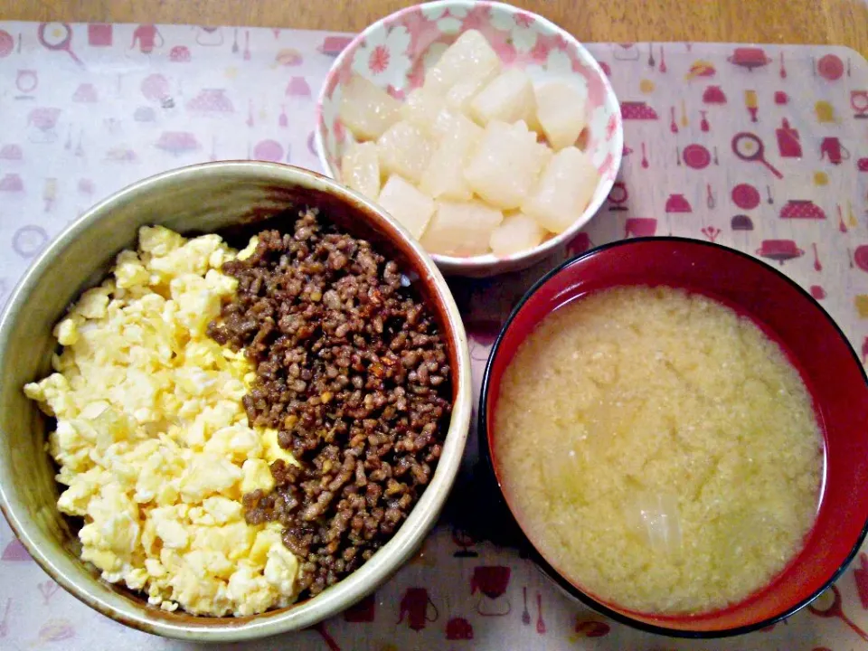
- the glazed daikon radish near (450, 157) distance from viewpoint (millimetres): 346
- the white daikon cube near (505, 164) camera distance (millimetres): 341
- the browned minced beef observed depth (millimetres): 298
- viewer distance to the onion miso soup (millimetres): 317
- measured depth of pixel (555, 353) (millimetres): 325
- depth to the yellow egg crumble (millimetres): 302
